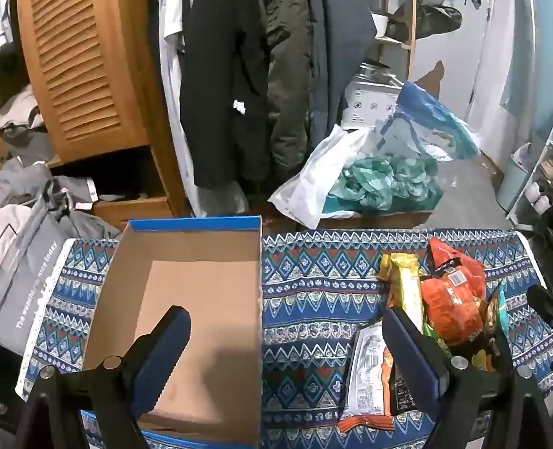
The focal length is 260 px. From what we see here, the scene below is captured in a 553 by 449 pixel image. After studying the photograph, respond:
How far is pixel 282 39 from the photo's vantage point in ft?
1.415

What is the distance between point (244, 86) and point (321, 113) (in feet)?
0.627

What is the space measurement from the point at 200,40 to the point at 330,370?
0.657 m

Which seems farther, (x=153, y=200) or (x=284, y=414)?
(x=153, y=200)

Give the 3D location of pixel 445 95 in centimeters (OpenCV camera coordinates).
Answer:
(116.7, -92.2, 137.1)

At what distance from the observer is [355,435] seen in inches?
9.58

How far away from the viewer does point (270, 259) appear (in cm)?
46.1

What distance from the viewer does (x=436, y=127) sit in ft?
1.539

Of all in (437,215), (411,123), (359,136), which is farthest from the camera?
(437,215)

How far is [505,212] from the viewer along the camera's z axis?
1.051 meters

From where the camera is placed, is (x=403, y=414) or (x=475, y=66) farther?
(x=475, y=66)

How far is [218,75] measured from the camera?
498 mm

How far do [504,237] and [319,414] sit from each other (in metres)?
0.572

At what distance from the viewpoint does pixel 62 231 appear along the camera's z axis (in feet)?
1.624

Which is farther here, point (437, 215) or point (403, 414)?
point (437, 215)

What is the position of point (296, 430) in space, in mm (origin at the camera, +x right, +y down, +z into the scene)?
(24, 265, 259)

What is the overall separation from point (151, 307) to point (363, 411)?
365 millimetres

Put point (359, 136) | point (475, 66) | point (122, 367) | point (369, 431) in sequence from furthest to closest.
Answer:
point (475, 66)
point (359, 136)
point (369, 431)
point (122, 367)

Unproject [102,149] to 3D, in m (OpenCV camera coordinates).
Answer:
(-0.540, -0.237, 0.653)

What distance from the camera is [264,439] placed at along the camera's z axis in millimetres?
257

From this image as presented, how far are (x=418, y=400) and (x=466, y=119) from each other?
2.159 meters

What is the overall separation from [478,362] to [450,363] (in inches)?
13.06

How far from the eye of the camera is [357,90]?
2.228ft
